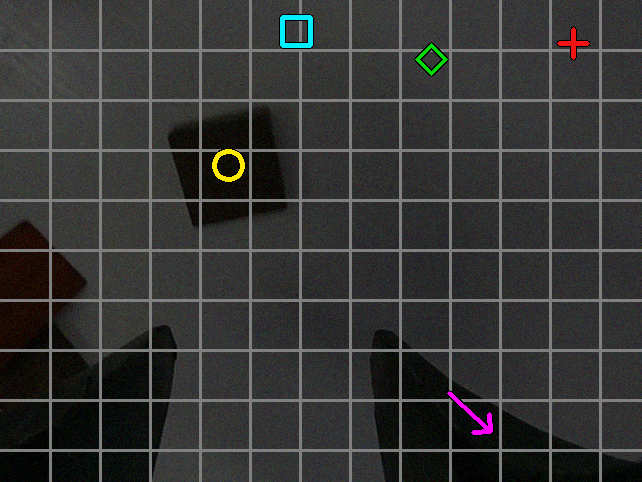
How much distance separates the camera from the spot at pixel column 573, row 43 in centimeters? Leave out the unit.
17.6
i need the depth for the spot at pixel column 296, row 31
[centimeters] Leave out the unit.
16.8
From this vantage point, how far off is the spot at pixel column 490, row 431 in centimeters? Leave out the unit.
8.1
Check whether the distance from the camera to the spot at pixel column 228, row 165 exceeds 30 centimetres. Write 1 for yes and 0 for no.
0
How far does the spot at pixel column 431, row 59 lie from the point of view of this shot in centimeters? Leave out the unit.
17.4
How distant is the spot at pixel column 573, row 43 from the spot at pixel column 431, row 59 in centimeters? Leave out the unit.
4.2
